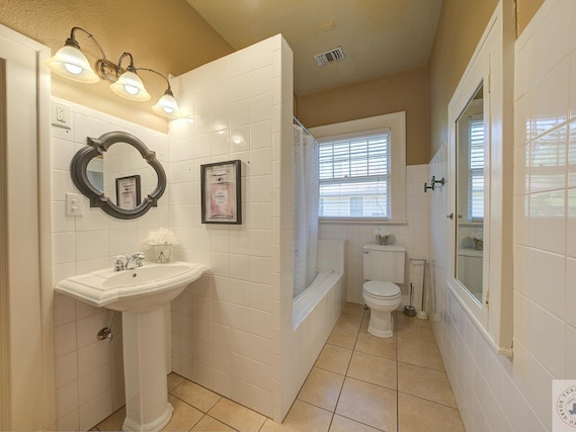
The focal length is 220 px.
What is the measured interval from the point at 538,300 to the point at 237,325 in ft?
4.49

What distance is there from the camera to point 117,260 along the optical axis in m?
1.30

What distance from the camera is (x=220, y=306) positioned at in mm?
1471

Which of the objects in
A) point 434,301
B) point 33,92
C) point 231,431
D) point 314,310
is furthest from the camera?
point 434,301

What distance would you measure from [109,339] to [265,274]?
1007mm

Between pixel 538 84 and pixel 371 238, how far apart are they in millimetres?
2238

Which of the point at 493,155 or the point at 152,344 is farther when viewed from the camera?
the point at 152,344

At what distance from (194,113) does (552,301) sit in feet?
6.32

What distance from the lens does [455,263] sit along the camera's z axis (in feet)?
4.88

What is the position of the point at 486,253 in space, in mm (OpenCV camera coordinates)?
(837, 157, 953)

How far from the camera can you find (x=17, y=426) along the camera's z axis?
39.7 inches

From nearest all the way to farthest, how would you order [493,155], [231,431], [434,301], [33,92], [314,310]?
1. [493,155]
2. [33,92]
3. [231,431]
4. [314,310]
5. [434,301]

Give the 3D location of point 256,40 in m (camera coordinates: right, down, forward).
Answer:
(-0.31, -1.75, 2.24)

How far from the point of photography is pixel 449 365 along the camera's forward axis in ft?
5.12

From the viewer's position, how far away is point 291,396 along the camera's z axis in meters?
1.40

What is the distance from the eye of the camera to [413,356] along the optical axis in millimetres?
1862

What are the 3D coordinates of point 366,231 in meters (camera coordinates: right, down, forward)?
(0.99, 0.19, 2.81)

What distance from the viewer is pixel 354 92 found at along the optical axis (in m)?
2.84

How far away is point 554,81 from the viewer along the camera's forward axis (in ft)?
2.02

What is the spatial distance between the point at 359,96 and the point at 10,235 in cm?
322

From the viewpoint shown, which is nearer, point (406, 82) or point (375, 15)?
point (375, 15)

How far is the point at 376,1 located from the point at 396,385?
2.87 meters

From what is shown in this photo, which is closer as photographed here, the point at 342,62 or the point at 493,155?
the point at 493,155
